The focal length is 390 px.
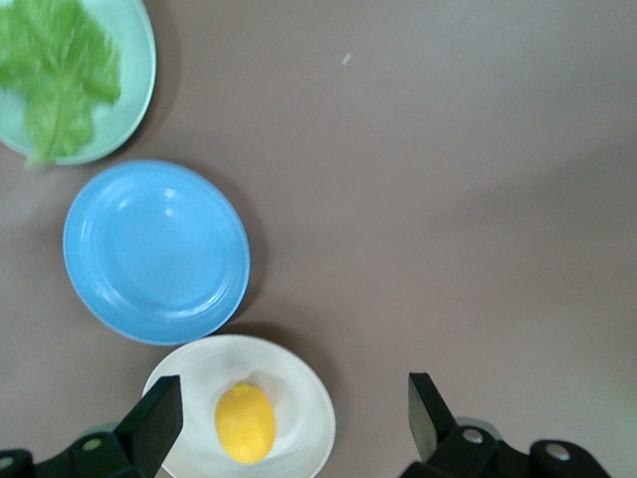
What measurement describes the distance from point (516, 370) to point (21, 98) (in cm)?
58.9

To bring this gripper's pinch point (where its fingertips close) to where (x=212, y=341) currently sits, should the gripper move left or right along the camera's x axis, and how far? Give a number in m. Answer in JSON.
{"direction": "left", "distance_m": 0.110}

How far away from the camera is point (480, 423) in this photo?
454 mm

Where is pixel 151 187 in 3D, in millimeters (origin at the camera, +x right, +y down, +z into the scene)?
(-170, -53, 386)

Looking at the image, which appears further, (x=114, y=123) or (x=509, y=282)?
(x=509, y=282)

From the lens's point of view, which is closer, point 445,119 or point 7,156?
point 445,119

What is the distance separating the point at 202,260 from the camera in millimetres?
413

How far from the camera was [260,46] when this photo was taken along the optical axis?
368 mm

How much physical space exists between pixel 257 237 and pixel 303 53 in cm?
18.9

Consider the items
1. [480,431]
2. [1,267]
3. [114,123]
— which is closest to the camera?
[480,431]

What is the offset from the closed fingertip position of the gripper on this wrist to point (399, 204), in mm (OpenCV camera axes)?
(92, -97, 235)

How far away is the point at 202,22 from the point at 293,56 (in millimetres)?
92

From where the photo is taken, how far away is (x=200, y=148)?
39.3 cm

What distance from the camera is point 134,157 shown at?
1.304 ft

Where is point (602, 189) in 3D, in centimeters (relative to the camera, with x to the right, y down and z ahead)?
(28.4, -5.1, 38.4)

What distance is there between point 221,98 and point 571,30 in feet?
1.099

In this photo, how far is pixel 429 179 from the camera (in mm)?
391

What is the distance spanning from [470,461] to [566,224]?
1.241 feet

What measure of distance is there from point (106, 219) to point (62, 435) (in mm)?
310

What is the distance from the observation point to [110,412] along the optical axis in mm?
478

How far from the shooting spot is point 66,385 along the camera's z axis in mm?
473

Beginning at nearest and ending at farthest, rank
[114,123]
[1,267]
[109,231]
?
[114,123]
[109,231]
[1,267]

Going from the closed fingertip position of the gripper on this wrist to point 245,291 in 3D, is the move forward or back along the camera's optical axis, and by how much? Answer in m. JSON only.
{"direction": "forward", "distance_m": 0.239}

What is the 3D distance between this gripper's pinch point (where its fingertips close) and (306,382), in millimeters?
283

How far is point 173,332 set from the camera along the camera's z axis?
0.416 m

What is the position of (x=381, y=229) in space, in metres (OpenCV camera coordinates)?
(0.064, -0.012, 0.407)

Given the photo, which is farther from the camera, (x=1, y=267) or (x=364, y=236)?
(x=1, y=267)
